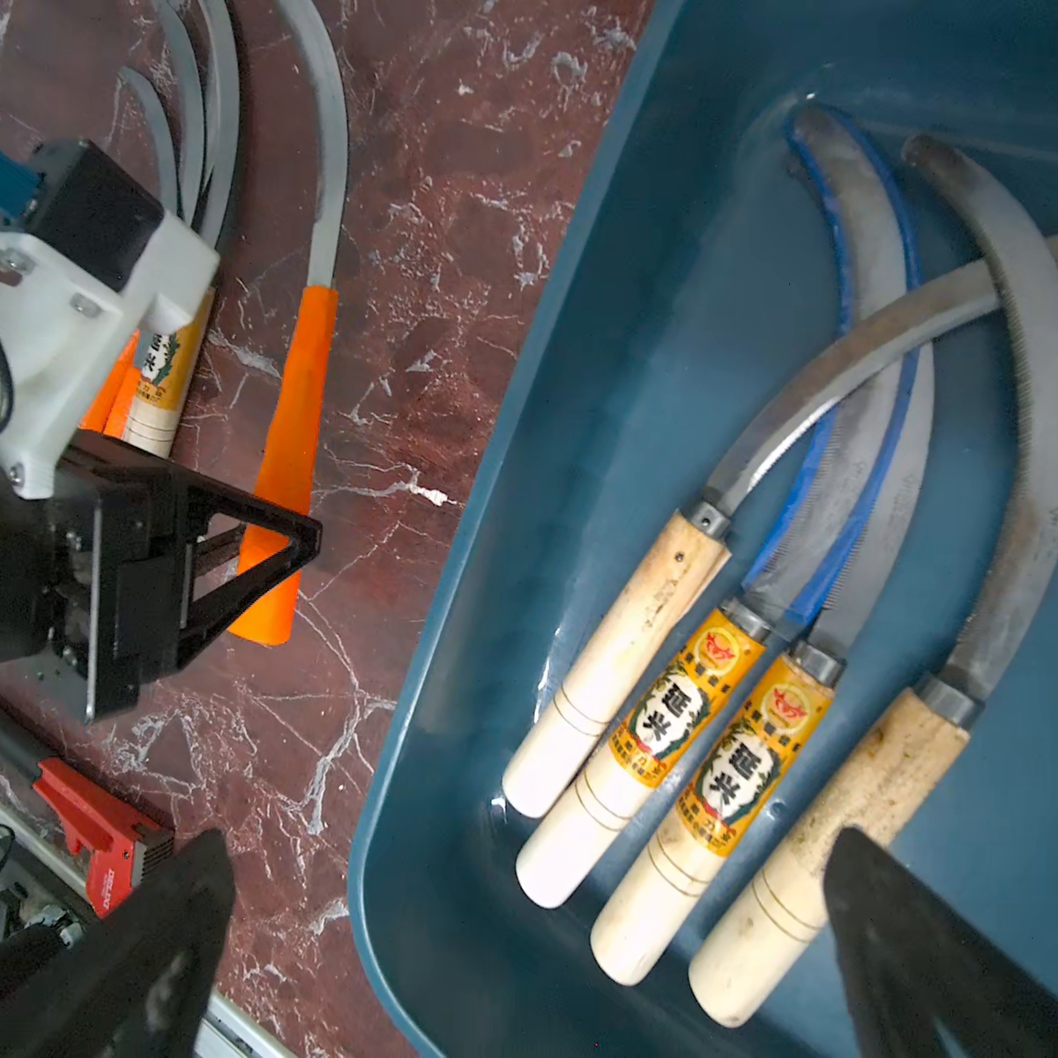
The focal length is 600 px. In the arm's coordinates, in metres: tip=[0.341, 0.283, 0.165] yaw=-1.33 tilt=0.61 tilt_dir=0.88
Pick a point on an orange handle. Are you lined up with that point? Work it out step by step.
Orange handle: pixel (294, 431)
Spot straight below the gripper: (663, 678)
Gap right in the picture: about -0.150 m
Gap up in the picture: about 0.087 m
Picture right, in the arm's axes = (cos(yaw), sin(yaw)) = (cos(-1.33), sin(-1.33)) = (0.238, -0.971)
Picture up, in the arm's axes = (-sin(yaw), cos(yaw)) = (0.971, 0.238)
Move = gap right * picture right + gap up * picture up = -0.150 * (0.238, -0.971) + 0.087 * (0.971, 0.238) = (0.049, 0.166) m
Target = tip + move = (0.341, 0.283) + (0.049, 0.166) = (0.390, 0.449) m
Distance to move = sqrt(0.049^2 + 0.166^2) = 0.173 m
Lined up (within 0.02 m)? 0.173 >= 0.02, so no
